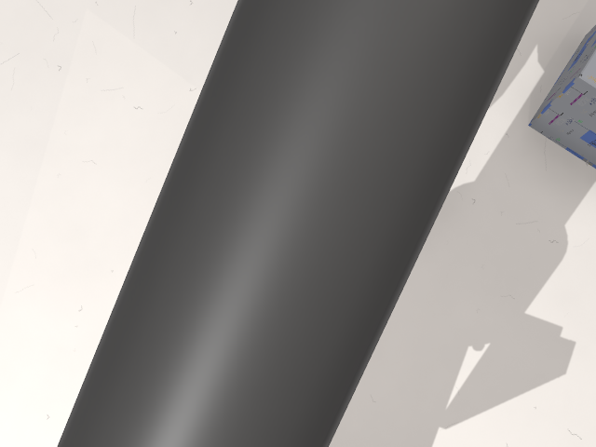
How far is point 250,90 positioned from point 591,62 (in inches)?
17.52

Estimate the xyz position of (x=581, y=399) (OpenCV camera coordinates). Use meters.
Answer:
(0.179, 0.111, 0.762)

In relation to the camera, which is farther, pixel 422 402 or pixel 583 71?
pixel 422 402

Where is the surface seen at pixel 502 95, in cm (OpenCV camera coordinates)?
(13.3, -8.3, 78.6)

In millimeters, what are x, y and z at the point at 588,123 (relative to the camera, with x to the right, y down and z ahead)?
(172, -59, 716)

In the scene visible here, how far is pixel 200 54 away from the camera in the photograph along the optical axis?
78.3 centimetres

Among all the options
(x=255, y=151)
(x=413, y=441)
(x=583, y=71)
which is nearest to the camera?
(x=255, y=151)

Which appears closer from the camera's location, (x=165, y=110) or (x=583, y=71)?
(x=583, y=71)

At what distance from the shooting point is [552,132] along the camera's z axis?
76.8 centimetres

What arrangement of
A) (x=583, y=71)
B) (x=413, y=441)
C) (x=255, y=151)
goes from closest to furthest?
(x=255, y=151) < (x=583, y=71) < (x=413, y=441)

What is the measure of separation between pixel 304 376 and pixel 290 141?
0.177ft

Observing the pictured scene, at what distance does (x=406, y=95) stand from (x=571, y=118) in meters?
0.498

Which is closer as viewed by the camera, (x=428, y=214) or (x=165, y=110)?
(x=428, y=214)

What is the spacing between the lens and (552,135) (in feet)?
2.535

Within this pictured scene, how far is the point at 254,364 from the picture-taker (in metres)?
0.263

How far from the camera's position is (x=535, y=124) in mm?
773

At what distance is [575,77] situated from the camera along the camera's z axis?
0.671 metres

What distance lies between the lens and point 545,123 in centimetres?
76.0

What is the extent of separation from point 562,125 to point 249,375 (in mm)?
519

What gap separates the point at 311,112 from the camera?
24.9 cm

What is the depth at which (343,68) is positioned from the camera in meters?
0.247

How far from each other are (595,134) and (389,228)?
0.494 m
